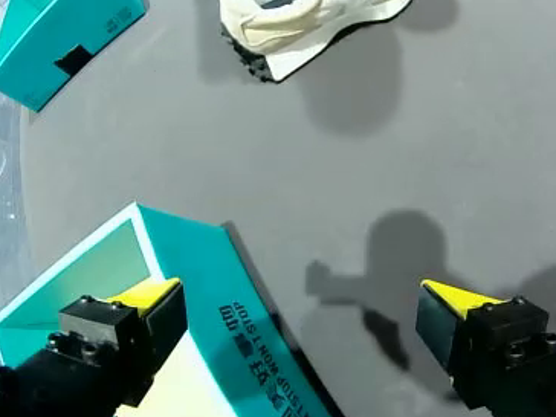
[request] What's the depth to the box located at <274, 391>? (Unit: millimeters) No need to be exact.
[reply] ~220 mm.
[request] Roughly how far is point <113, 222> from point <165, 226> in the actual scene? (Unit: millimeters) No need to be exact.
[reply] ~39 mm.
[request] In terms of depth, which comes first from the camera: point <139, 199> or point <165, 226>?
[reply] Point <165, 226>.
[request] What's the distance to point <133, 210> from the camera position? (Unit: millimeters) No need to be exact.
[reply] ~203 mm.
[request] Is it more than 700 mm from the camera to point <416, 20>? (yes/no)
[reply] No.
[request] What's the depth of point <379, 327> in this frame? (Unit: millimeters) No need to be exact.
[reply] ~278 mm.
